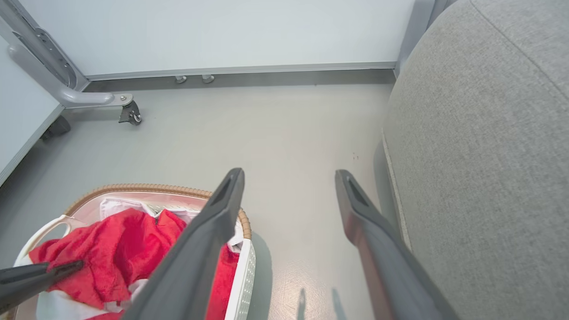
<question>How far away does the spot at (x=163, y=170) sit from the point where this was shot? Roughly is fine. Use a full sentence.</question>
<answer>The spot at (x=163, y=170) sits 55 cm from the camera.</answer>
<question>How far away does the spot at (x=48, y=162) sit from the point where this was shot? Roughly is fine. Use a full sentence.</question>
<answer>The spot at (x=48, y=162) sits 60 cm from the camera.</answer>
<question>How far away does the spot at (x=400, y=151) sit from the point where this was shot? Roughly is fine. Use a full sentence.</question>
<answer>The spot at (x=400, y=151) sits 32 cm from the camera.</answer>
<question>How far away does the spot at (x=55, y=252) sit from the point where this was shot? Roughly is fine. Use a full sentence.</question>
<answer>The spot at (x=55, y=252) sits 27 cm from the camera.</answer>
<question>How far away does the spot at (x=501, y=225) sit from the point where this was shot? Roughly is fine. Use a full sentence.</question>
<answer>The spot at (x=501, y=225) sits 16 cm from the camera.</answer>
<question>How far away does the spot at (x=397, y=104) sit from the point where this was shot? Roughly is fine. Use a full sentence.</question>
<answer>The spot at (x=397, y=104) sits 34 cm from the camera.</answer>
